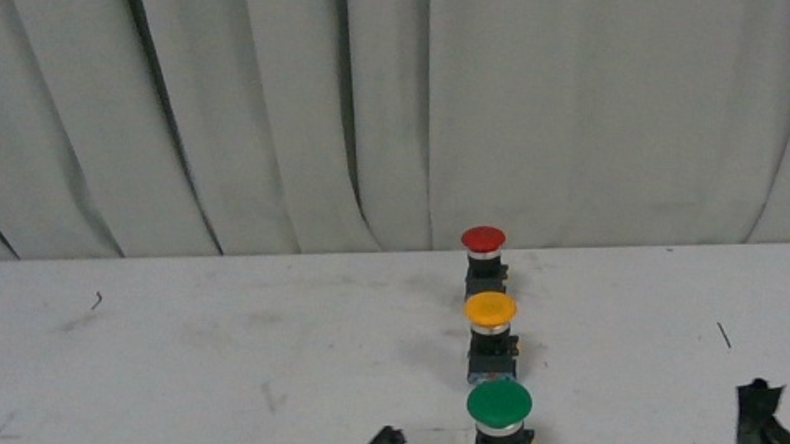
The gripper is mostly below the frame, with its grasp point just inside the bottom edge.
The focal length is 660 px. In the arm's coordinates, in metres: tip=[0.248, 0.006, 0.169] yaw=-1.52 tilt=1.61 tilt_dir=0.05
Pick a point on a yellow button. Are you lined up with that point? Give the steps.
Yellow button: pixel (489, 335)
Where the gripper would land if it went straight down: below the picture
Gap right in the picture ~ -0.014 m
Gap up in the picture ~ 0.323 m
Picture right, in the arm's axes = (cos(yaw), sin(yaw)) = (cos(-1.52), sin(-1.52)) = (0.051, -0.999)
Picture up, in the arm's axes = (-sin(yaw), cos(yaw)) = (0.999, 0.051)
Move = gap right * picture right + gap up * picture up = -0.014 * (0.051, -0.999) + 0.323 * (0.999, 0.051) = (0.322, 0.030) m
Target = tip + move = (0.248, 0.006) + (0.322, 0.030) = (0.570, 0.036) m
Length of the move = sqrt(0.322**2 + 0.030**2) = 0.323 m
Lined up (within 0.02 m)? 0.323 >= 0.02, so no
